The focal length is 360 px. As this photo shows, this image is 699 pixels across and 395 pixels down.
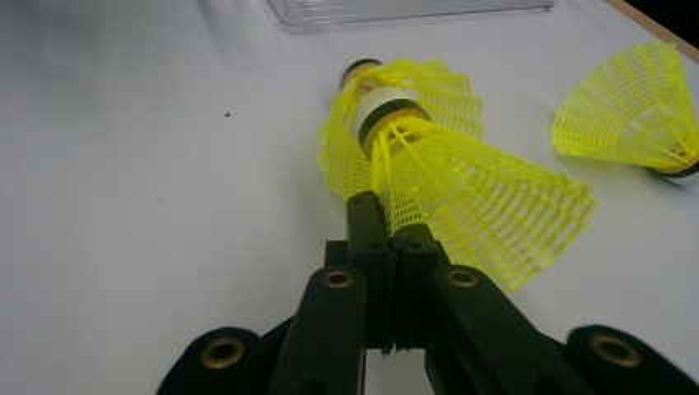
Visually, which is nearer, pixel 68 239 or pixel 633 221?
pixel 68 239

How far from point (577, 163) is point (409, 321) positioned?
17.2 cm

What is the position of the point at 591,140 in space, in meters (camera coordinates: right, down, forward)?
(0.135, -0.032, 0.197)

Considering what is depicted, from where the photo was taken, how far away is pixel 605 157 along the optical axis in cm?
19.1

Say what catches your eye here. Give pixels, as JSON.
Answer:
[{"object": "yellow shuttlecock", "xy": [462, 190]}]

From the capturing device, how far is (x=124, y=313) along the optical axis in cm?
11.3

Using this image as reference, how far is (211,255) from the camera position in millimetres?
129

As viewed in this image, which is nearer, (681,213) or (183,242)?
(183,242)

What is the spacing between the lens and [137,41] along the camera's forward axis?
19.1 centimetres

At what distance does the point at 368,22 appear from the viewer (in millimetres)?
245

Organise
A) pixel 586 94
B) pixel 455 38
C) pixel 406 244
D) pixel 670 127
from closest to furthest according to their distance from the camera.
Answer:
pixel 406 244 < pixel 670 127 < pixel 586 94 < pixel 455 38

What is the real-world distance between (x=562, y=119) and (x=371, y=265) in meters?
0.192

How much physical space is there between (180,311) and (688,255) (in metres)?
0.227

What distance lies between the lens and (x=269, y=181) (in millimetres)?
153

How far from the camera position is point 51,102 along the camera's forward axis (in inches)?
6.16

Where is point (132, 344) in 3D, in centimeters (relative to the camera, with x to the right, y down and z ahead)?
(-6.6, 4.5, 10.9)

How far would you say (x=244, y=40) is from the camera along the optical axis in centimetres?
20.9

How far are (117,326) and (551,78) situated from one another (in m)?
0.282
